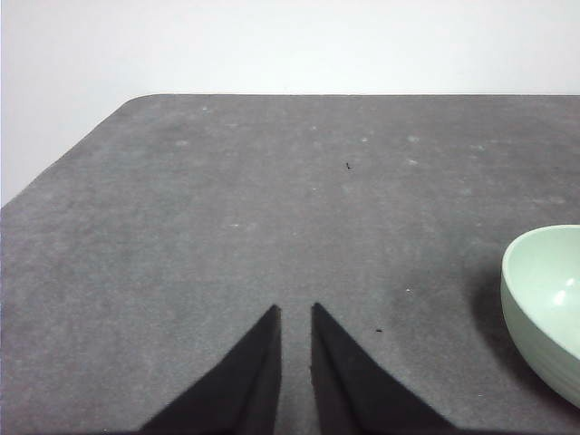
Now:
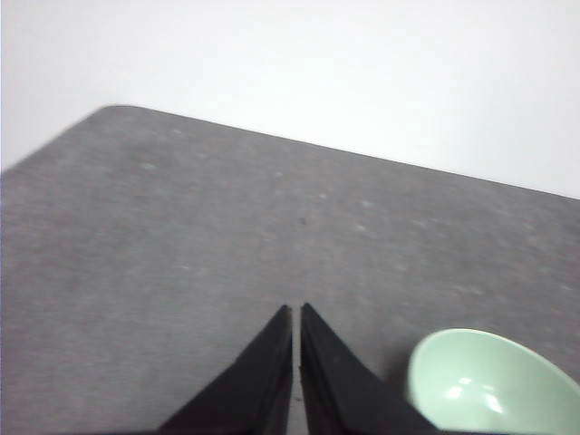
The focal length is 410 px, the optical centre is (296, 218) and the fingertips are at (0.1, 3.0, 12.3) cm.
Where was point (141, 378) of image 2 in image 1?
[208, 330]
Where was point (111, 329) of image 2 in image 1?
[172, 290]
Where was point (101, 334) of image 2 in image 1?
[163, 296]
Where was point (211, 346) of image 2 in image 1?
[273, 292]
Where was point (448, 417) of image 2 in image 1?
[555, 325]
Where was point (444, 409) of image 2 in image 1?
[549, 317]
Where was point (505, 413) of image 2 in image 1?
out of view
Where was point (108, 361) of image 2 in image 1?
[173, 318]
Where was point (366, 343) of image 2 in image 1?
[443, 268]
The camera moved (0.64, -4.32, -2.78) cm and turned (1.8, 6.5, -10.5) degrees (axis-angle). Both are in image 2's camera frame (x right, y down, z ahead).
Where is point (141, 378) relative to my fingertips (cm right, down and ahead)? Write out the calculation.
In image 1: (208, 330)
Lens distortion: small
Without the rotation = (208, 330) rotated by (-1.8, -6.5, 10.5) degrees = (136, 325)
Parallax in y = 325 - 378 = -53 px
Pixels from centre = 325 - 218 = 107 px
Depth = (focal length * move down - pixels from centre * move ahead) / parallax = (410 * (-4.32) - 107 * (-2.78)) / (-53) = (-1771.2 - (-297.46)) / (-53) = -1473.74 / (-53) = 27.8 cm
Right of the camera = (x - centre x) * depth / focal length = (141 - 296) * 27.8 / 410 = -10.5 cm
Down from the camera = (y - centre y) * depth / focal length = (378 - 218) * 27.8 / 410 = 10.8 cm
Offset = (right, down, depth) - fingertips = (-10.5, 10.8, 27.8) - (0.1, 3.0, 12.3) = (-10.6, 7.8, 15.5) cm
If I closed now, would that point be between the fingertips? no
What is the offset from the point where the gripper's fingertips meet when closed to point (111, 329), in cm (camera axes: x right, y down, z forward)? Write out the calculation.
In image 1: (172, 290)
Lens distortion: small
Without the rotation = (172, 290) rotated by (-1.8, -6.5, 10.5) degrees = (106, 277)
Parallax in y = 277 - 329 = -52 px
Pixels from centre = 277 - 218 = 59 px
Depth = (focal length * move down - pixels from centre * move ahead) / parallax = (410 * (-4.32) - 59 * (-2.78)) / (-52) = (-1771.2 - (-164.02)) / (-52) = -1607.18 / (-52) = 30.9 cm
Right of the camera = (x - centre x) * depth / focal length = (111 - 296) * 30.9 / 410 = -13.9 cm
Down from the camera = (y - centre y) * depth / focal length = (329 - 218) * 30.9 / 410 = 8.4 cm
Offset = (right, down, depth) - fingertips = (-13.9, 8.4, 30.9) - (0.1, 3.0, 12.3) = (-14.0, 5.4, 18.6) cm
If I closed now, would that point be between the fingertips? no
